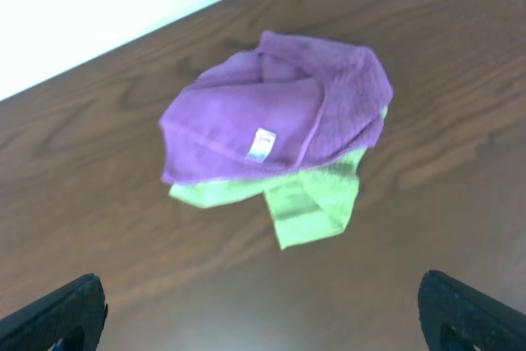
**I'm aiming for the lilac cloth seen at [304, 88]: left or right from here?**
Right.

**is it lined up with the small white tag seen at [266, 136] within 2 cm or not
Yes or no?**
No.

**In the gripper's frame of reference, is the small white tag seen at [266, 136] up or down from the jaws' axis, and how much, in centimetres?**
3.3 cm down.

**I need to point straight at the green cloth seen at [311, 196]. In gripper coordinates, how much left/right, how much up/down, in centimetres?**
6.0 cm to the right, 9.6 cm down.

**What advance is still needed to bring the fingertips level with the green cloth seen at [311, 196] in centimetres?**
Approx. 25.0 cm.

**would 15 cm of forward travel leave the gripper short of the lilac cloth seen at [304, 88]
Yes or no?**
Yes.

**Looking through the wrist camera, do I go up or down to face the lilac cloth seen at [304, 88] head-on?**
Up.

